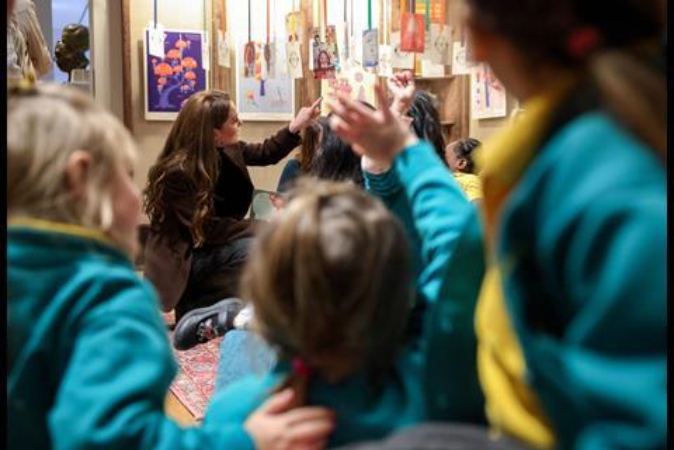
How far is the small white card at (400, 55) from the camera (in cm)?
309.9
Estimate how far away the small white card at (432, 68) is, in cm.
331.4
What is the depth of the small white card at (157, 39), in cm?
400.8
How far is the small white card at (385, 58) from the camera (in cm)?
316.0
